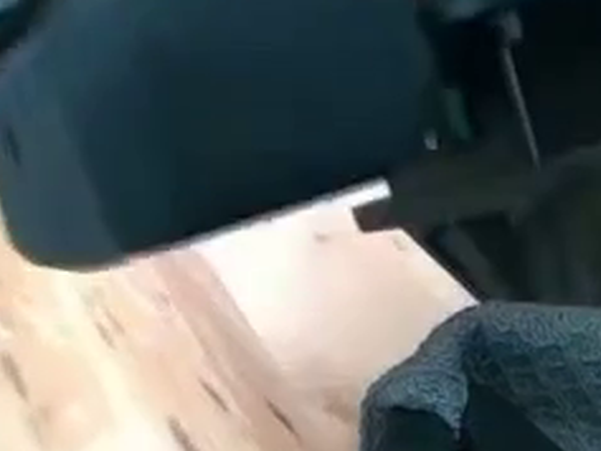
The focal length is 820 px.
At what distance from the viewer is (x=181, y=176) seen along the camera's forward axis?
0.271 ft

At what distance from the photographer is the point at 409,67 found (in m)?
0.088

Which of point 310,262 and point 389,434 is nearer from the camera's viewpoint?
point 389,434

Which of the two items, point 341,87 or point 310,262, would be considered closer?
point 341,87

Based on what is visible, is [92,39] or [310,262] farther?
[310,262]

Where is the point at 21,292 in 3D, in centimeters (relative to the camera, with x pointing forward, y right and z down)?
(29.5, -9.6, 2.4)

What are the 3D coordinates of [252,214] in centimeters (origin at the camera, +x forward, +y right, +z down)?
(8.5, -0.5, -0.1)

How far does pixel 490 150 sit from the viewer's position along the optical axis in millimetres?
114

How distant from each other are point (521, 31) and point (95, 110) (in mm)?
60

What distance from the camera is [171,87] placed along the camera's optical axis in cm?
8.3

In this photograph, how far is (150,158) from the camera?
0.082m

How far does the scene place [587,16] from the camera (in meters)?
0.113

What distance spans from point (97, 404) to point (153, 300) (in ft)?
0.122

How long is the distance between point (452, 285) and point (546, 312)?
3.94 inches

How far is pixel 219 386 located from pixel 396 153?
0.152m

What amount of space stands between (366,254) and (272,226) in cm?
3.9

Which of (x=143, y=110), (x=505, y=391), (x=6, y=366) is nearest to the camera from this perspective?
(x=143, y=110)

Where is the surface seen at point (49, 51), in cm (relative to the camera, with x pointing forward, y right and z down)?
(8.5, -2.4, -1.7)

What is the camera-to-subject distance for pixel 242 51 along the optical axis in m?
0.085

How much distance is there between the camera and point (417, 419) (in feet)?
0.292

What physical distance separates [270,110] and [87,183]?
0.064 feet

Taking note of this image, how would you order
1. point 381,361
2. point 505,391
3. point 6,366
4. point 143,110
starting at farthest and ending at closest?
point 6,366 > point 381,361 > point 505,391 > point 143,110

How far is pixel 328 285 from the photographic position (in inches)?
9.21
